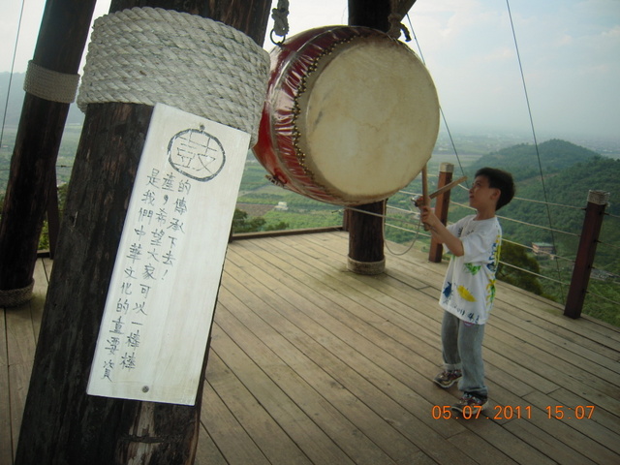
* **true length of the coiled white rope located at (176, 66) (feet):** 1.5
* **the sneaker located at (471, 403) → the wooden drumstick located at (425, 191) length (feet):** 3.6
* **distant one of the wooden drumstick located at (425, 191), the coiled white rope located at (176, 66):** wooden drumstick
